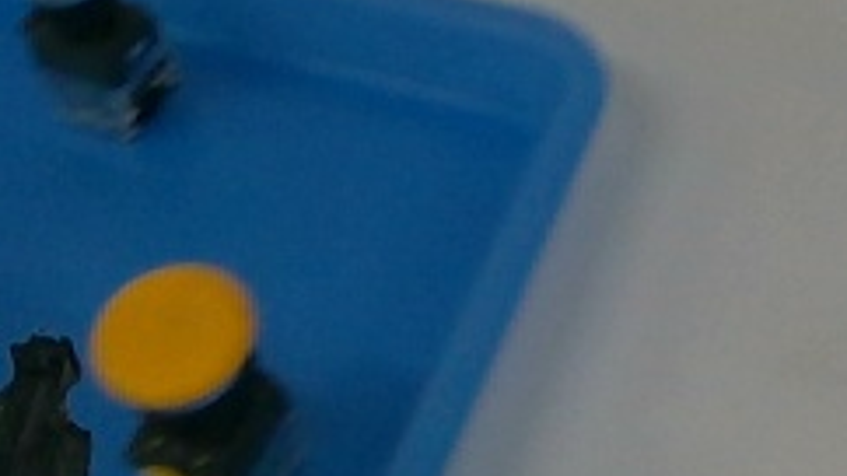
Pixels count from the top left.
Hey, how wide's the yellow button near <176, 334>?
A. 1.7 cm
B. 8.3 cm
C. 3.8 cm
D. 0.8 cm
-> C.
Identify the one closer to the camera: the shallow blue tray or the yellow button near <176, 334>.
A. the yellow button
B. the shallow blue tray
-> A.
